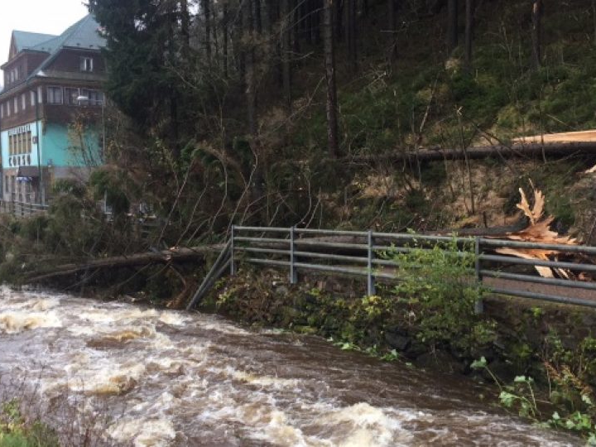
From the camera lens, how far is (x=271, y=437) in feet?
23.4

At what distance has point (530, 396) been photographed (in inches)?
309

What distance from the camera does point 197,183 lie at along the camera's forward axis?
17340 millimetres

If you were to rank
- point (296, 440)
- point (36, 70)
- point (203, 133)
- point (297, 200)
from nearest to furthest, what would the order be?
point (296, 440)
point (297, 200)
point (203, 133)
point (36, 70)

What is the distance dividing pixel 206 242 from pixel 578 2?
1841 cm

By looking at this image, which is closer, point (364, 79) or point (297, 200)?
point (297, 200)

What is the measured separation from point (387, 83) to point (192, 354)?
644 inches

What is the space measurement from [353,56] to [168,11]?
8592mm

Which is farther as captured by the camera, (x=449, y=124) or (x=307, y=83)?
(x=307, y=83)

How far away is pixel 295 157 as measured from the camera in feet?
59.6

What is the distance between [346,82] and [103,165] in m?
12.1

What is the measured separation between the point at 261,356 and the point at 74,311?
6.77 metres

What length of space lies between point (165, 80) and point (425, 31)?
12.5 metres

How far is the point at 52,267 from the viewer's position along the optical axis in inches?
669

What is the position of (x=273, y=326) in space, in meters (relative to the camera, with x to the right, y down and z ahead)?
(-0.53, 2.22, 12.78)

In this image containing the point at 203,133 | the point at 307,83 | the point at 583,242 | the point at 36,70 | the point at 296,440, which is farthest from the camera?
the point at 36,70

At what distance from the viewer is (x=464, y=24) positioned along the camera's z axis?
87.5 ft

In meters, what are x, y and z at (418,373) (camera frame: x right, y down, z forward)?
(1.89, 2.36, 9.26)

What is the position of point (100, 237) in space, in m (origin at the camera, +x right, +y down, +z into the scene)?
(-5.70, 0.42, 17.19)

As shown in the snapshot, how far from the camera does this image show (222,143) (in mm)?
17925

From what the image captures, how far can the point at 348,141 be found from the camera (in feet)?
64.7

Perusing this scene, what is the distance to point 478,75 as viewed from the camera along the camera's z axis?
20.5 m

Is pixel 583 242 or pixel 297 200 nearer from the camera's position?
pixel 583 242
